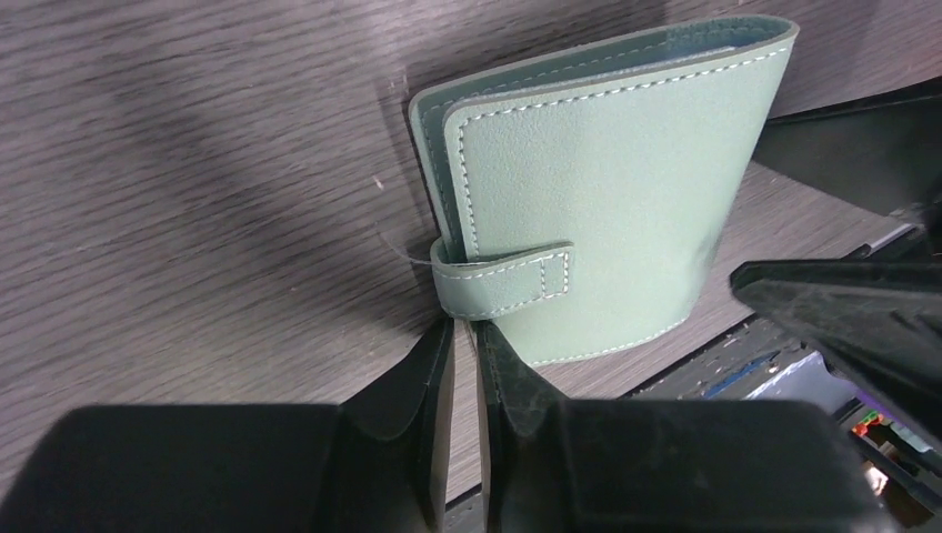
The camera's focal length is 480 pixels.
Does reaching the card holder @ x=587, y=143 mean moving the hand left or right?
Right.

